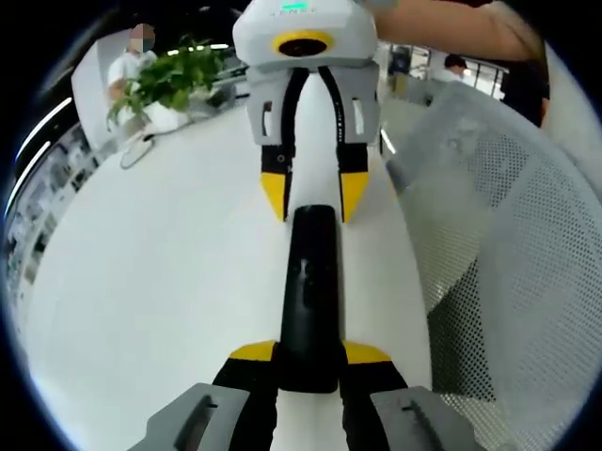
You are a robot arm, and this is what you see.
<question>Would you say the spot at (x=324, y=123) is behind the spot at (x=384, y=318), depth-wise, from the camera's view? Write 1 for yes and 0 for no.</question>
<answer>1</answer>
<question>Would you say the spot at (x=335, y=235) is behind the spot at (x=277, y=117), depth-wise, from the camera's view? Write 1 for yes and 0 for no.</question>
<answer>1</answer>
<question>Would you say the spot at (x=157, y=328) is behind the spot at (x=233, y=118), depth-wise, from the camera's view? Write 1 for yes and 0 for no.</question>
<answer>0</answer>
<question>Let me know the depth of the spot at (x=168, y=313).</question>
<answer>5.4 inches.</answer>
